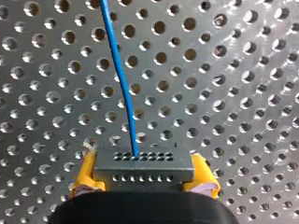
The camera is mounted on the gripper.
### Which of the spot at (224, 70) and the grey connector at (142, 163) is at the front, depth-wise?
the grey connector at (142, 163)

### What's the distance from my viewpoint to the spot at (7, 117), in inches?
8.2 inches

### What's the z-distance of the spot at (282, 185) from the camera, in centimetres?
23.9 centimetres

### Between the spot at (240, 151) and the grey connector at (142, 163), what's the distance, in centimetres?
13.0 centimetres

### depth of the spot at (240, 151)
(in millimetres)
228 millimetres

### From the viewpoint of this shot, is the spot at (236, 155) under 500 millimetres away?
yes

